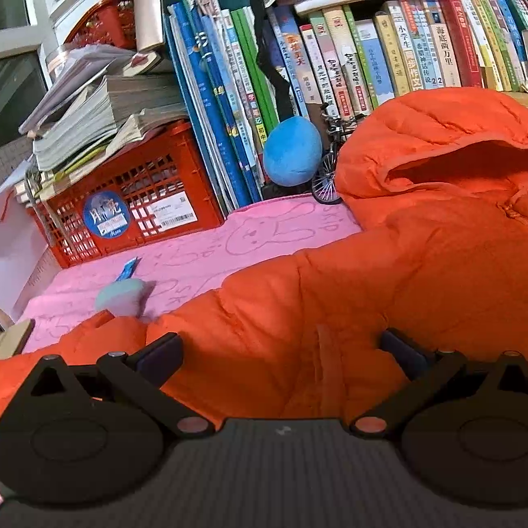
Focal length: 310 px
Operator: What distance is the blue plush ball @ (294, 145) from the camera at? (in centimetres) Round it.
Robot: 29
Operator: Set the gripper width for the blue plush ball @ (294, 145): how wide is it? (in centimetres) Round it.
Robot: 6
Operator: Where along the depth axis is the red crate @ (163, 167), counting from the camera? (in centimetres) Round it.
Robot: 34
